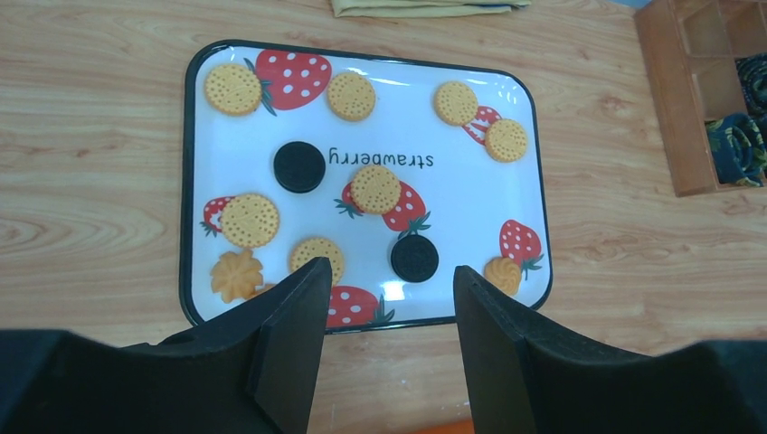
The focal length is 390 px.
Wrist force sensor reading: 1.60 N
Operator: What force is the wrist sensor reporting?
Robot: 1.60 N
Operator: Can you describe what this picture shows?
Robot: A strawberry-patterned tray holding light and dark cookies sits on a wood-grain surface, with black gripper fingers in the foreground and a compartmented box at the upper right.
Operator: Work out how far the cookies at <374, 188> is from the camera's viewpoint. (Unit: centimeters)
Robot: 37.3 cm
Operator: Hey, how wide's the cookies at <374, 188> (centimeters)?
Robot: 4.7 cm
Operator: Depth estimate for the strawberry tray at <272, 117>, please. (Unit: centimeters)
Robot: 36.5 cm
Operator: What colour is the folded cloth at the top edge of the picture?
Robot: The folded cloth is yellowish.
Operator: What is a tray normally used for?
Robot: Carrying or serving food
